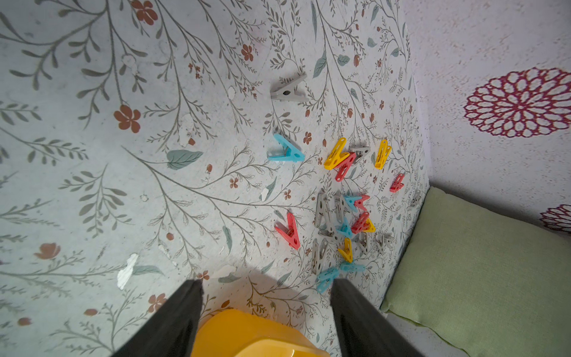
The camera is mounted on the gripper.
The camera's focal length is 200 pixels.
How far in the gripper's pointing direction does the grey clothespin seen at x=284, y=93 lie beyond the fingertips? No need to be exact.
Answer:
18 centimeters
Q: how far are the fingertips from the teal-blue clothespin seen at x=294, y=155? No need to be exact.
Answer:
18 centimeters
is the gripper right of the grey clothespin seen at x=284, y=93
Answer yes or no.
Answer:
No
For the tool to point directly at the grey clothespin seen at x=284, y=93, does it move up or down in the camera picture?
Answer:
Up
